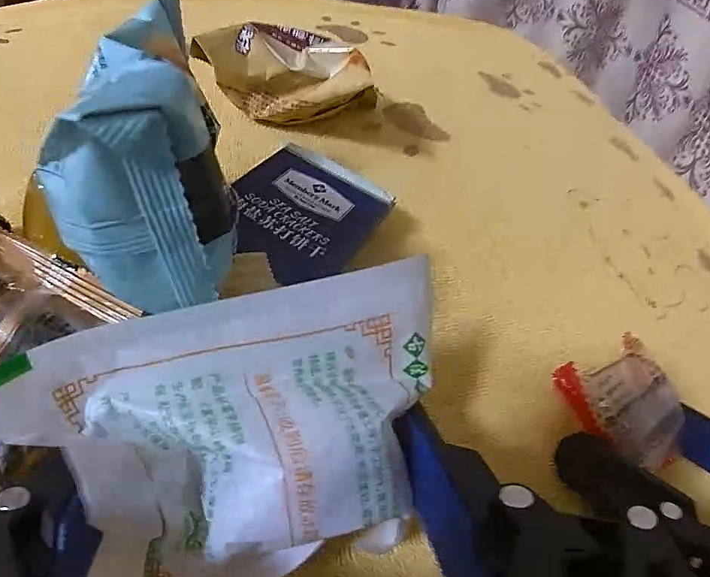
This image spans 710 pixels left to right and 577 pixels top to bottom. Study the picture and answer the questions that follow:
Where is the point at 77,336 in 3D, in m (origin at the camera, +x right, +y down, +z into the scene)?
(-0.054, 0.010, 0.080)

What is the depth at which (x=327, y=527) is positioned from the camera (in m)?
0.090

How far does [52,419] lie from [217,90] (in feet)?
0.707

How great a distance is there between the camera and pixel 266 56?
198mm

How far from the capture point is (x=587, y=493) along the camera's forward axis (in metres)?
0.128

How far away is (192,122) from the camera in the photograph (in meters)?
0.084

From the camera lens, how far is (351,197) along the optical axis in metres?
0.178

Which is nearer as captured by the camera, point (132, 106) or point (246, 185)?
point (132, 106)

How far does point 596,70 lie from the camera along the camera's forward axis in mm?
512

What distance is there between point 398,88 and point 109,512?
296 millimetres

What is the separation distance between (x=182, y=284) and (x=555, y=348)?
0.489 ft

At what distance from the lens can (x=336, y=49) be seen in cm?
20.4

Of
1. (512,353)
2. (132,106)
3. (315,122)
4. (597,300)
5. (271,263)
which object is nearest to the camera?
(132,106)

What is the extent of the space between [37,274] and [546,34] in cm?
60.8

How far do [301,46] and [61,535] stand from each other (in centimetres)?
22.8

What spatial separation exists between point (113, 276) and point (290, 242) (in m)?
0.068

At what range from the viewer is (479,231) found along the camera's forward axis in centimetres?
21.4

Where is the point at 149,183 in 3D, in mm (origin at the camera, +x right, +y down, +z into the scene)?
(-40, -21, 83)

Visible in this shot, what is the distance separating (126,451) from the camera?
8.1cm

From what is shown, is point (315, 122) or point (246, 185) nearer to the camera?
point (246, 185)

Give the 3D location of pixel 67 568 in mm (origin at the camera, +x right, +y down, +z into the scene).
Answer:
(-49, 52, 61)

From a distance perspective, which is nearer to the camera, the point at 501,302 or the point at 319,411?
the point at 319,411

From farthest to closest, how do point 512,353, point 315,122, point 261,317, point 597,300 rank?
point 315,122 > point 597,300 > point 512,353 > point 261,317
